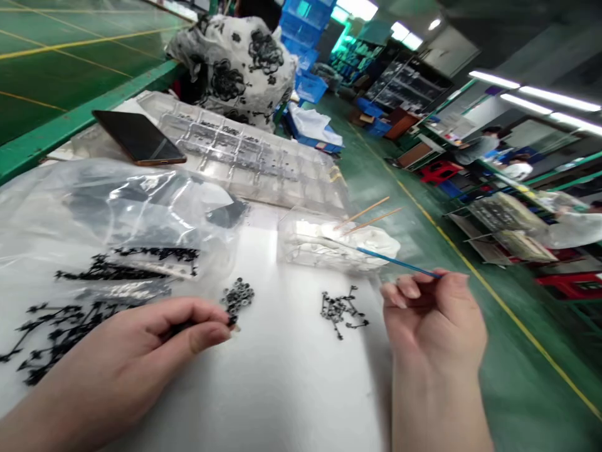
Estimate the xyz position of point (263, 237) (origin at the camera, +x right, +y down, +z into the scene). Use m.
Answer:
(-0.069, 0.028, 0.344)

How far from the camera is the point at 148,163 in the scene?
24.5cm

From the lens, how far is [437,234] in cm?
318.5

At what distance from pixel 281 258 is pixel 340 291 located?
125mm

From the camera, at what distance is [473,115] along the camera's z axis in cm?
448.2

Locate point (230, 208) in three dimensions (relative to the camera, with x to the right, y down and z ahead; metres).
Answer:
(-0.110, -0.036, 0.287)

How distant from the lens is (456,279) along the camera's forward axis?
0.755ft

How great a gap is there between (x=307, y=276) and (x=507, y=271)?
5139mm

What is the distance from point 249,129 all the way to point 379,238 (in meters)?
0.539

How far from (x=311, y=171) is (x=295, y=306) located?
448 millimetres

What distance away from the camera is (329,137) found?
1.485 meters

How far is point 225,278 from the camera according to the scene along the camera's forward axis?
24.8 cm

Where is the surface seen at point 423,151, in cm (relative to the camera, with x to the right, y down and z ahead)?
(214.5, -178.9, 397.9)

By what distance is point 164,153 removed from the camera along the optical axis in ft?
0.914

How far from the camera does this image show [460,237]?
3604 millimetres

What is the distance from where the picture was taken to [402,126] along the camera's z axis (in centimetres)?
452.5

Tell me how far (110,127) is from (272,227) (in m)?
0.341
